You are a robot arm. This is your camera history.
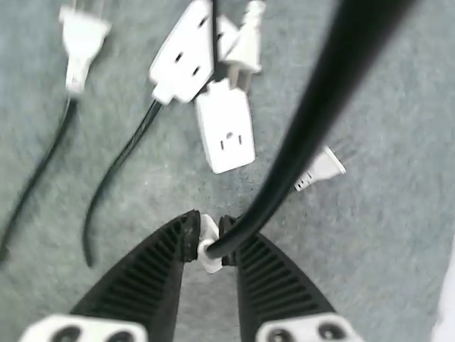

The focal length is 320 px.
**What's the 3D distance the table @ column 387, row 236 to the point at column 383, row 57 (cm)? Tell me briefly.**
approx 16.3 cm

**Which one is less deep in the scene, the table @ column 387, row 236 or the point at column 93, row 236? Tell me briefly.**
Should be the point at column 93, row 236.

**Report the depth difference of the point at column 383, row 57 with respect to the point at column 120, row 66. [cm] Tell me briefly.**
Roughly 4.7 cm farther from the camera.

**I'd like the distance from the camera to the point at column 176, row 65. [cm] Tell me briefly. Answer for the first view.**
Depth: 18.4 cm.

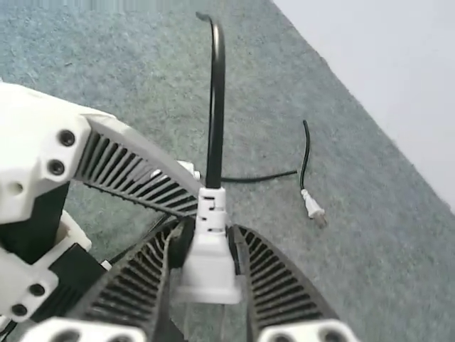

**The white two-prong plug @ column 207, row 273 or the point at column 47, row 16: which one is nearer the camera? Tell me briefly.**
Should be the white two-prong plug @ column 207, row 273.

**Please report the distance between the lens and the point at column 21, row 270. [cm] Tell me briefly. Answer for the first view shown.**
It's about 21.5 cm away.

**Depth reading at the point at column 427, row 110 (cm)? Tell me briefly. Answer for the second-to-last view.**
About 26.7 cm from the camera.

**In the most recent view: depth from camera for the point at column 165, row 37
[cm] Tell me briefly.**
Looks like 43.7 cm.

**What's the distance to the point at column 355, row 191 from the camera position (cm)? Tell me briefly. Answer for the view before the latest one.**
Depth: 27.4 cm.

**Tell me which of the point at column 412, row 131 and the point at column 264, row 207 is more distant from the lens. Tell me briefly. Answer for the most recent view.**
The point at column 412, row 131.

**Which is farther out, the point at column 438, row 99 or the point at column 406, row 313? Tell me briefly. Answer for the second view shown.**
The point at column 438, row 99 lies farther out.

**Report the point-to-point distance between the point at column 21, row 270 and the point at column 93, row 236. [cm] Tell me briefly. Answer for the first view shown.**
Estimated: 5.1 cm.

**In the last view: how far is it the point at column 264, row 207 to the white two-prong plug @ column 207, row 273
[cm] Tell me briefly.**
About 26.6 cm, straight-line.

